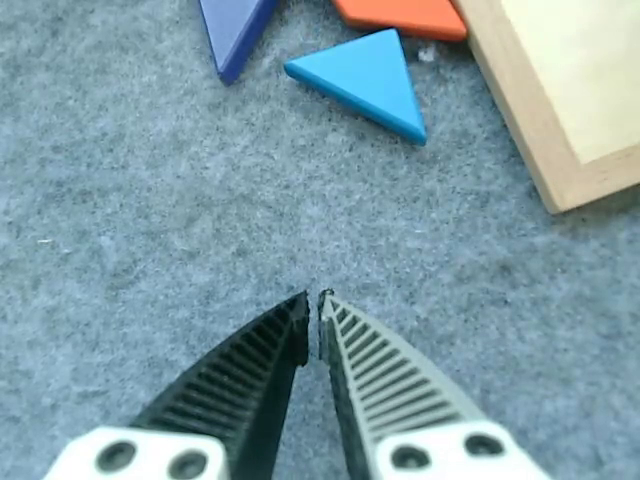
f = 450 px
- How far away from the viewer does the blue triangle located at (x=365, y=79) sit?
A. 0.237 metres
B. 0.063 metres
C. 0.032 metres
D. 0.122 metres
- D
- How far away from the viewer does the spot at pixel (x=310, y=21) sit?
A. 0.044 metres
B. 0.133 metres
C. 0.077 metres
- B
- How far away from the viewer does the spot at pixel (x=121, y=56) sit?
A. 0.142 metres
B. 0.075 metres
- A
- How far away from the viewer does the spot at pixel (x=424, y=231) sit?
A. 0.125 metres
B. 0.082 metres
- A
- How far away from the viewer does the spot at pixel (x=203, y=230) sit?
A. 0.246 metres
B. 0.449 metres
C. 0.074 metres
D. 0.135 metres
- D
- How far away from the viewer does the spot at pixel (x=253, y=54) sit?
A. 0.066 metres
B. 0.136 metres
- B
